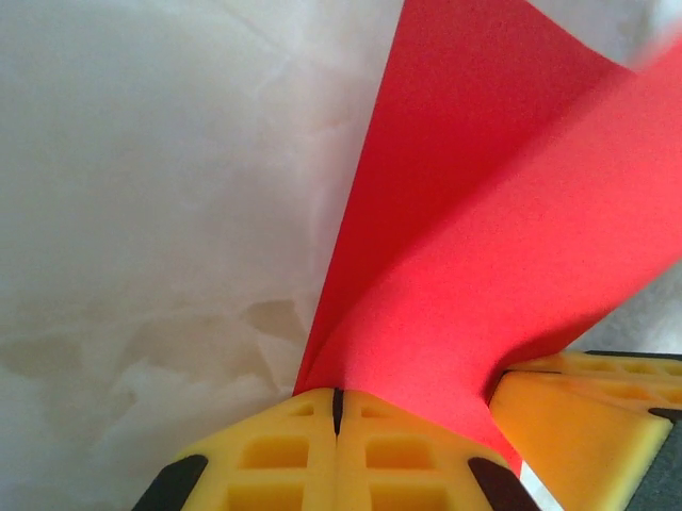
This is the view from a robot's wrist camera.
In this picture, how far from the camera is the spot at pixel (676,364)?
13 cm.

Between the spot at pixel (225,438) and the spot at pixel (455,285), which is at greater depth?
The spot at pixel (455,285).

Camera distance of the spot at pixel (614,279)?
14 cm.

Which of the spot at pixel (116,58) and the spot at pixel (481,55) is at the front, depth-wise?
The spot at pixel (116,58).

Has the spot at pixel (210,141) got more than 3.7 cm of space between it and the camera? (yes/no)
Yes.

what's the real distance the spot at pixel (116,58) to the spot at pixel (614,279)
16 cm.

